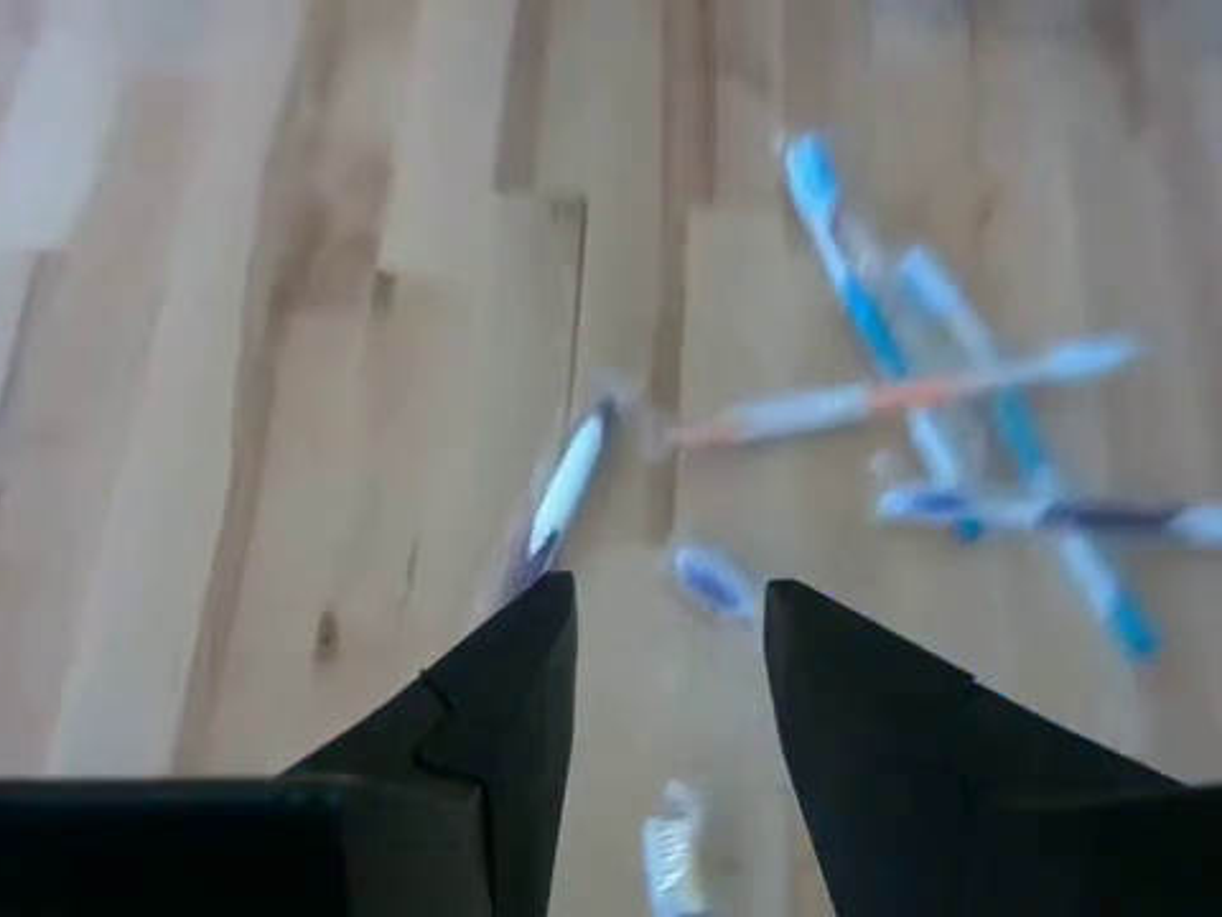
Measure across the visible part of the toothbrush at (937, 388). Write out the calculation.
Physical span ≈ 20.5 cm
Endpoints: (668, 437), (1134, 353)
Span in the image = √((1134 − 668)² + (437 − 353)²) = 474 px
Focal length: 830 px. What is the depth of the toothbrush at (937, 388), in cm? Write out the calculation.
Depth = focal length × physical span ÷ span in the image = 830 × 20.5 ÷ 474 = 35.9 cm
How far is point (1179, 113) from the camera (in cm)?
39.3
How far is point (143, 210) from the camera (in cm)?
35.7
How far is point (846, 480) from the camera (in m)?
0.331
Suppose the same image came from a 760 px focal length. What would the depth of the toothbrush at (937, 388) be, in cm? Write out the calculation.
Depth = focal length × physical span ÷ span in the image = 760 × 20.5 ÷ 474 = 32.9 cm
